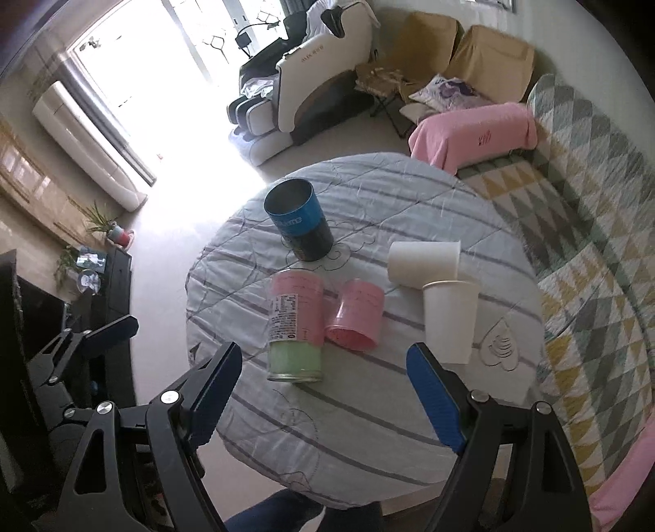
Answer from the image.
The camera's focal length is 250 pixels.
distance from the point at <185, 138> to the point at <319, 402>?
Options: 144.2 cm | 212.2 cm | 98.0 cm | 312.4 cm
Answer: 312.4 cm
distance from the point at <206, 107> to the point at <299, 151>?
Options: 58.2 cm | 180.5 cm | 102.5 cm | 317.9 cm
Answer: 180.5 cm
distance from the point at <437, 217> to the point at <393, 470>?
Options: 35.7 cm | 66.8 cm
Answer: 35.7 cm
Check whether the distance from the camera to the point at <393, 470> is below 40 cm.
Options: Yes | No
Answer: Yes
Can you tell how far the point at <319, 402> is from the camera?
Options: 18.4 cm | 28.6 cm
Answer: 28.6 cm
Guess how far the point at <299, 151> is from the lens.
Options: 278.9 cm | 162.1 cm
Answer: 162.1 cm
